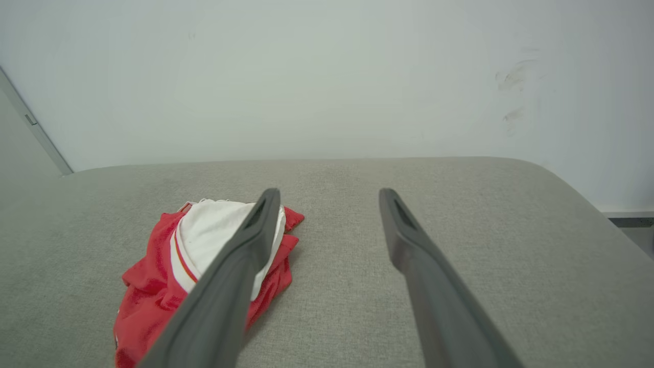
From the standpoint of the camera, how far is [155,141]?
74.3cm

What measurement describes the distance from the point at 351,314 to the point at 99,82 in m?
0.878

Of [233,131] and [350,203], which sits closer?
[350,203]

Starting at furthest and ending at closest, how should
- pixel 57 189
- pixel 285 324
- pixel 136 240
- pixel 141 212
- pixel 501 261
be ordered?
pixel 57 189, pixel 141 212, pixel 136 240, pixel 501 261, pixel 285 324

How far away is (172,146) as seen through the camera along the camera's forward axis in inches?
29.31

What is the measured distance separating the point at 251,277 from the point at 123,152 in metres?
0.950

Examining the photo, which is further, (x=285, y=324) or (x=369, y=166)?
(x=369, y=166)

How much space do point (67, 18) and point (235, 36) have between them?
456 mm

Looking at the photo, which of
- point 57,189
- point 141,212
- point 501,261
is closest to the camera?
point 501,261

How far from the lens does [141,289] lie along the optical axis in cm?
23.3

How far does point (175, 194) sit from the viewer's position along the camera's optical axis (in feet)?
1.399

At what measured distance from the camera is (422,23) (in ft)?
1.675

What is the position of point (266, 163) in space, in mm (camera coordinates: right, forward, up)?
(-120, 509, 35)

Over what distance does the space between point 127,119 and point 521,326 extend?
961 mm

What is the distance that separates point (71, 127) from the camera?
2.480 ft

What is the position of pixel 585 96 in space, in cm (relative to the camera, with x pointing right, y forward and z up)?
(59.3, 53.5, 19.2)

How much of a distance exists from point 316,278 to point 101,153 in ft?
3.024

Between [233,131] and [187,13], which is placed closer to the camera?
[187,13]

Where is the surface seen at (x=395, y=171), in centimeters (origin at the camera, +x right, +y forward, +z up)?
(12.2, 43.6, 1.6)

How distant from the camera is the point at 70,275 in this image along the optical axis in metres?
0.295

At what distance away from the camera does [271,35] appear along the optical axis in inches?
21.93

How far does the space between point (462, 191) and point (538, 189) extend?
0.123 metres

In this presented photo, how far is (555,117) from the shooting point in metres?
0.569
